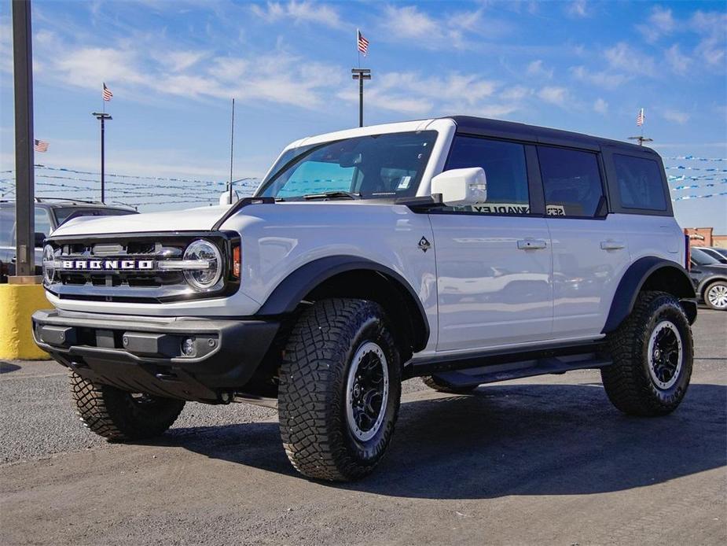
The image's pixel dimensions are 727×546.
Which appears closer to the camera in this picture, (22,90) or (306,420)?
(306,420)

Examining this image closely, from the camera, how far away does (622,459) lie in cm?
495

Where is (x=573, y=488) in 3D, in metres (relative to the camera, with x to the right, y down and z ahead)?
(1.09, 1.12, 4.31)

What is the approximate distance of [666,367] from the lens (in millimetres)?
6527

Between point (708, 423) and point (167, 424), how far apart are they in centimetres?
387

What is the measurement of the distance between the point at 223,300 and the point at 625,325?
142 inches

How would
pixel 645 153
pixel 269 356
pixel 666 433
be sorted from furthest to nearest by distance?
pixel 645 153 → pixel 666 433 → pixel 269 356

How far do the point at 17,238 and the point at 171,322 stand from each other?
656cm

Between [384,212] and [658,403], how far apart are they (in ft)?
9.73

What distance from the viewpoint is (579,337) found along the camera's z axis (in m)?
6.00

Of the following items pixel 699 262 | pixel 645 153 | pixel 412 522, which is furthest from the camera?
pixel 699 262

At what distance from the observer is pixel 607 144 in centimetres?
664

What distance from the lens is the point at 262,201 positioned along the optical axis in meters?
4.16

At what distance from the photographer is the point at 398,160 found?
5270 millimetres

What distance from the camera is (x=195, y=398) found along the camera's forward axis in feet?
14.0

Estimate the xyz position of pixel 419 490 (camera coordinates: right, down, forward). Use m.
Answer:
(0.28, 1.10, 4.20)

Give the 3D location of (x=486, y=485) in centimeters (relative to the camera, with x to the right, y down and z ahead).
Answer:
(65, 111, 434)

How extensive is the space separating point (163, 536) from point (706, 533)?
7.70ft

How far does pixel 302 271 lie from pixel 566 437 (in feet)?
8.14

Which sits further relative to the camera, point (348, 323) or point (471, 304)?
point (471, 304)

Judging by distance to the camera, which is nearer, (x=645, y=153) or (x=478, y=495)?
(x=478, y=495)

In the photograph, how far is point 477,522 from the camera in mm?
3723

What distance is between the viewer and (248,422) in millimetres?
5922
